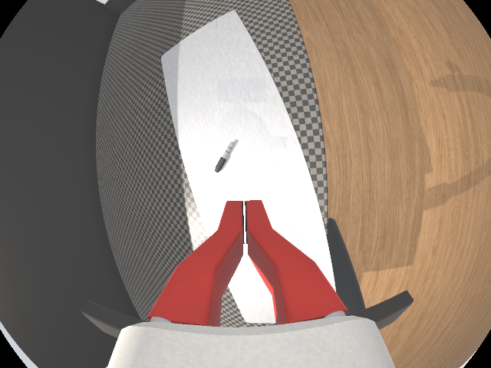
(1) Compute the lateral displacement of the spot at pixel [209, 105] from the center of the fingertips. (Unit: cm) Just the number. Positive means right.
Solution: -5.8
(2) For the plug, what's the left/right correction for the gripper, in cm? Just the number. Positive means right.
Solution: -3.0
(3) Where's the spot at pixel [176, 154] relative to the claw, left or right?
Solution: left
